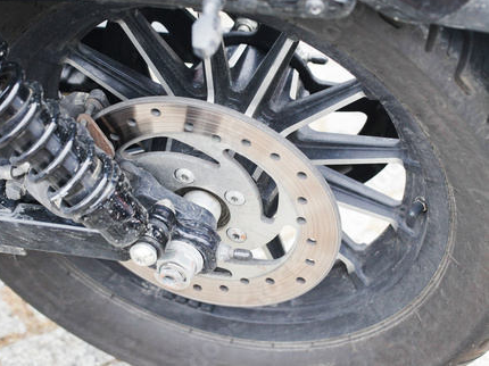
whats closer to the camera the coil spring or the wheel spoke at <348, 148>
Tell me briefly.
Going with the coil spring.
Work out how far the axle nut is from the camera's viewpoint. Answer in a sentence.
I'd estimate 4.0 feet.
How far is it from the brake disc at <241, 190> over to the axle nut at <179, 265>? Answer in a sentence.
They're about 0.3 feet apart.
